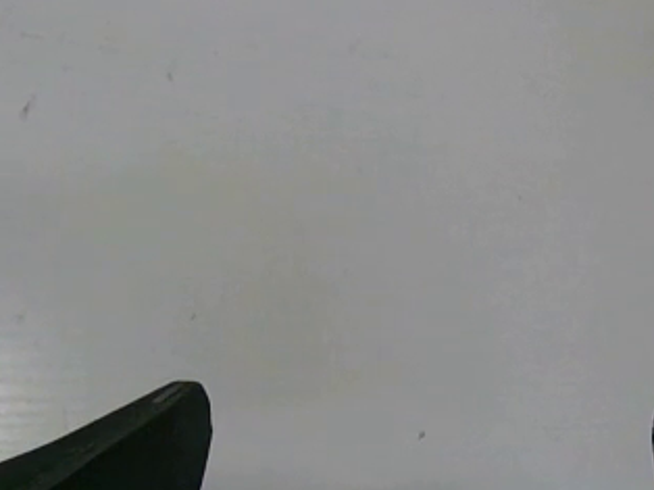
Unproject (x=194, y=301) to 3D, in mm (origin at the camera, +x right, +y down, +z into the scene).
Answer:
(-45, 20, 294)

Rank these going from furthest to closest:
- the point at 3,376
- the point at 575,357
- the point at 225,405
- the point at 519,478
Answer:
the point at 575,357 > the point at 519,478 > the point at 225,405 > the point at 3,376

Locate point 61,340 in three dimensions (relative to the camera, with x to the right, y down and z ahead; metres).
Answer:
(-0.083, 0.031, 0.275)

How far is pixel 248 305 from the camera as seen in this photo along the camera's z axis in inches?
11.83

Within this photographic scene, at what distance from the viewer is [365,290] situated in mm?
319

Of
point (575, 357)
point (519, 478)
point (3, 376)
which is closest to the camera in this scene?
point (3, 376)

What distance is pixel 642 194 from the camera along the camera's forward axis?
1.277 ft

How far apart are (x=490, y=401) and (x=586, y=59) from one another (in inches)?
7.15

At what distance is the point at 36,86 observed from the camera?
0.294 metres

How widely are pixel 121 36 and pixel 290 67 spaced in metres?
0.062

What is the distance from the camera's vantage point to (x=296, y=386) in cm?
29.9

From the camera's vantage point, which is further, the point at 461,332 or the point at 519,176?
the point at 519,176

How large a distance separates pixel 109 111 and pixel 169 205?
0.038 meters

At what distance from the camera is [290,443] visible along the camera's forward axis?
292 millimetres

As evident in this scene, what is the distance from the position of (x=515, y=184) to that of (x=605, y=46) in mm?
103

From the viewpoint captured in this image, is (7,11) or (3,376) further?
(7,11)

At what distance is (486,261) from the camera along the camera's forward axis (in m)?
0.344

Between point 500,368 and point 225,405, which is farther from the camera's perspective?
point 500,368

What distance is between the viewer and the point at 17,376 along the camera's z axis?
26.7 cm

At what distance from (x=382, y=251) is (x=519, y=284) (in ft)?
0.217

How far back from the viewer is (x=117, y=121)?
30.1 centimetres

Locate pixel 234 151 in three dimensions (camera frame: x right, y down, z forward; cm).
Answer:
(-3.3, -3.4, 31.4)

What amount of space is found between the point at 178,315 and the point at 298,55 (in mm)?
116
